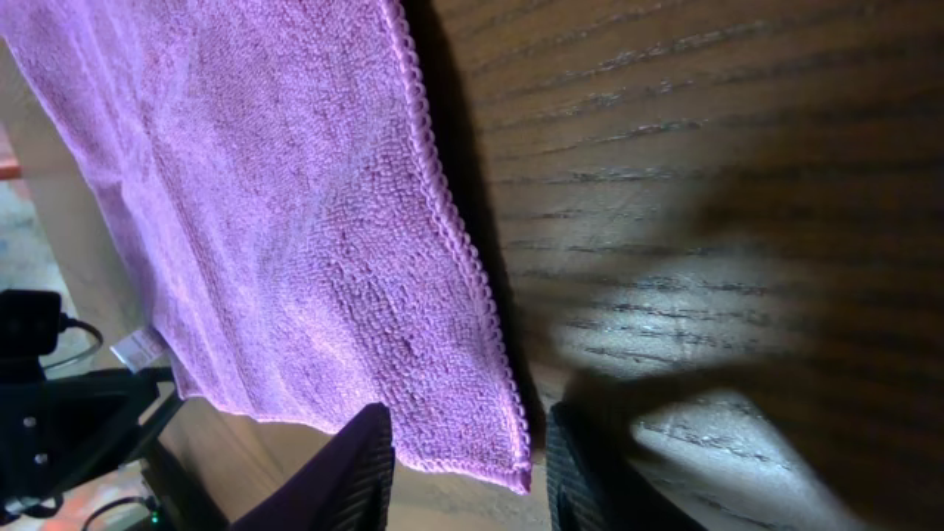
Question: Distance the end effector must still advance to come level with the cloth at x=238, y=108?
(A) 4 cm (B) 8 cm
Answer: (B)

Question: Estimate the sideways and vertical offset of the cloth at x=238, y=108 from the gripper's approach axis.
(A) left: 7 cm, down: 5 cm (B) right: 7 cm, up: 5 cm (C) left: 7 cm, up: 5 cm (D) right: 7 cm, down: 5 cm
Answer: (C)

